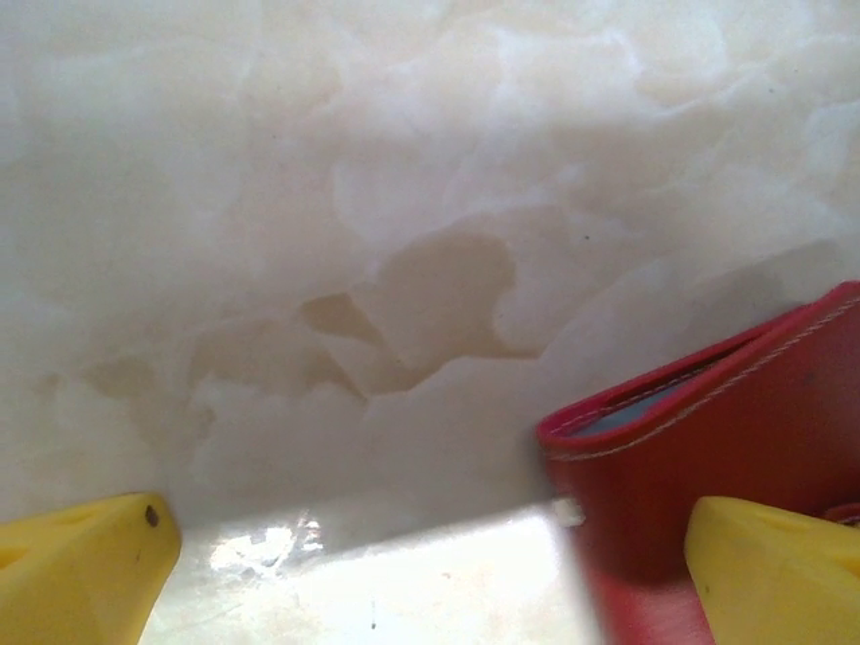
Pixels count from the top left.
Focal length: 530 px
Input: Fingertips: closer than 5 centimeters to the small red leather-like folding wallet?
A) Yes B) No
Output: B) No
